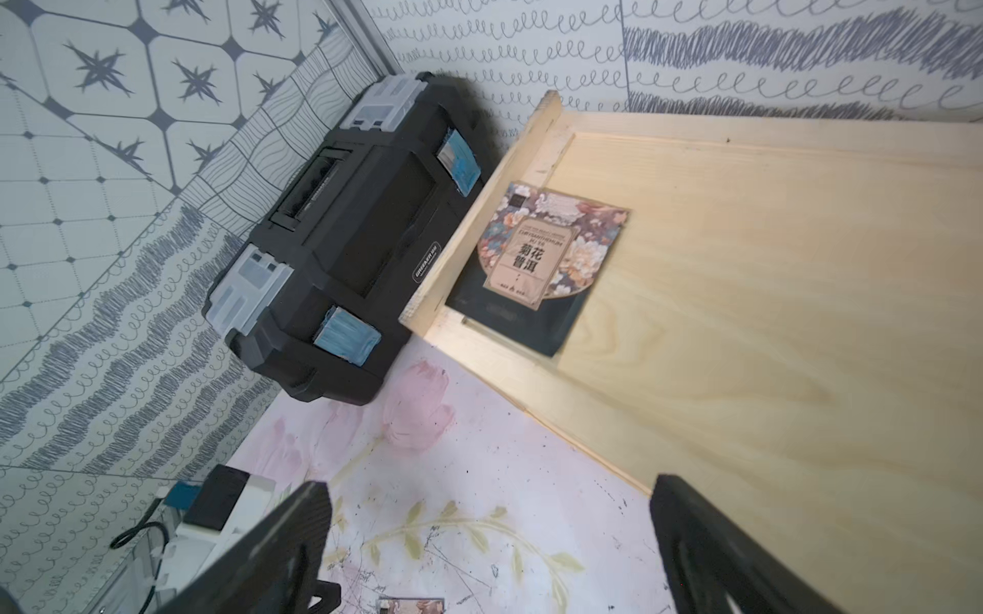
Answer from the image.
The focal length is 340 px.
Query: Say the depth of the label near (520,276).
Result: From the lens, the label near (520,276) is about 19.5 cm away.
Query: Okay, and how long is the label near (520,276)?
Result: End to end, the label near (520,276) spans about 4.8 cm.
